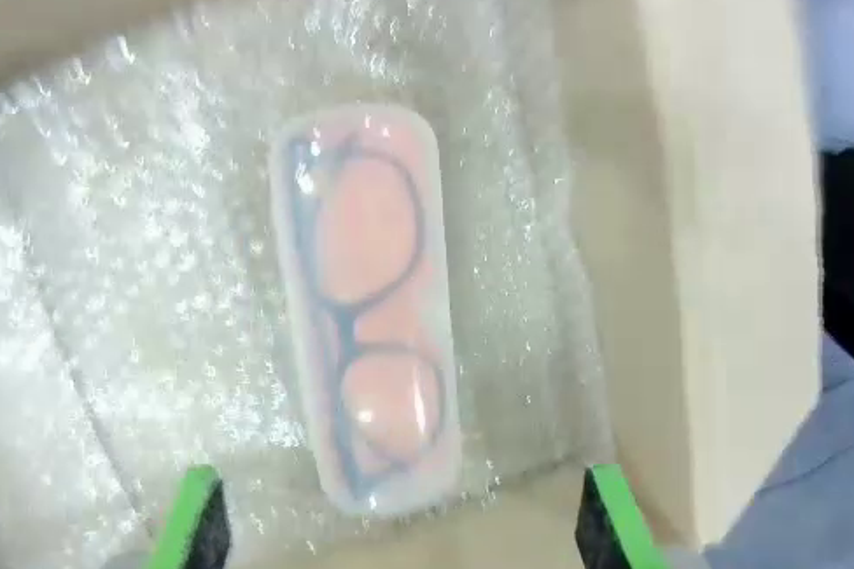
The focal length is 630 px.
* **the open cardboard box-the bubble wrap closer to camera:** the open cardboard box
* **gripper opening for the pink case:** 5.8 centimeters
* **the pink case range from camera:** 23.5 centimeters
